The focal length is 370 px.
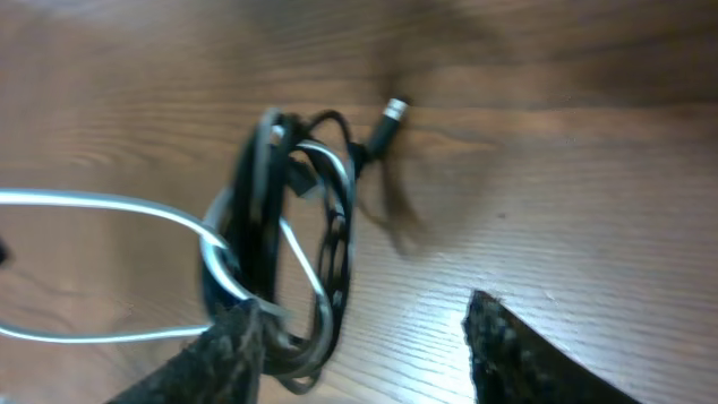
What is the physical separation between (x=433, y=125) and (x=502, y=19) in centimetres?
7.0

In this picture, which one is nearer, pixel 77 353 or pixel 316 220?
pixel 316 220

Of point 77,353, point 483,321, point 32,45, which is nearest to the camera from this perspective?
point 483,321

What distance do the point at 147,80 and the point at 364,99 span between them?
290mm

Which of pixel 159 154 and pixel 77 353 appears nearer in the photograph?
pixel 159 154

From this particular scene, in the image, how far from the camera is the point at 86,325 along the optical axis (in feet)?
1.673

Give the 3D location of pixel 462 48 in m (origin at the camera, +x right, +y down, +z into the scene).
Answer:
(0.063, -0.093, 0.221)

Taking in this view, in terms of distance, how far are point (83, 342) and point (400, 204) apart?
533 mm

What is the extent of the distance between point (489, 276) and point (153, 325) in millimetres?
382

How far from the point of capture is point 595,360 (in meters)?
0.189

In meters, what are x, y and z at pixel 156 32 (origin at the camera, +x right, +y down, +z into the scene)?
(-0.220, -0.185, 0.395)

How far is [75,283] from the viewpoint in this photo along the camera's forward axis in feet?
1.725

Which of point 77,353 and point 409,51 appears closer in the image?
point 409,51

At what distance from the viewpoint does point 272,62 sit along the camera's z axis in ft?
0.999

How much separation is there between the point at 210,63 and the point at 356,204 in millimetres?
211

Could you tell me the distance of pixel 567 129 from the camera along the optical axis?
19.3 centimetres

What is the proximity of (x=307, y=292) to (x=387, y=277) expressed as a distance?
7.5cm

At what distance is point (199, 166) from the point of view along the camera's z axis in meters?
0.360

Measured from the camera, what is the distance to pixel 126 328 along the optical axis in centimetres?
44.9

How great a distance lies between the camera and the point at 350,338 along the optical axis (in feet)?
0.887

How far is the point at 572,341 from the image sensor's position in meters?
0.194

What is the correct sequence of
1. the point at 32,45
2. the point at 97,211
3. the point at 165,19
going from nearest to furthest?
the point at 165,19, the point at 97,211, the point at 32,45

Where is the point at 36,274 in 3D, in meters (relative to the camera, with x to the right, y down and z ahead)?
(-0.536, 0.121, 0.603)
